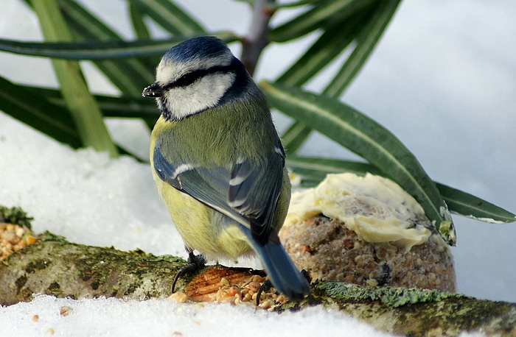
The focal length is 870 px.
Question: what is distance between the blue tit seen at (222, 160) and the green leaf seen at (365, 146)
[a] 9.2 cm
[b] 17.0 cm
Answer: [a] 9.2 cm

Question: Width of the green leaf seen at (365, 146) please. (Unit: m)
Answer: 0.014 m

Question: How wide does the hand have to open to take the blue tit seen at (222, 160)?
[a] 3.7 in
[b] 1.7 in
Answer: [b] 1.7 in

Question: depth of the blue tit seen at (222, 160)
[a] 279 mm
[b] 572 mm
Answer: [a] 279 mm

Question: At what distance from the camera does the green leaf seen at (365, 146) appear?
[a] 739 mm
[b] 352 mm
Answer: [b] 352 mm

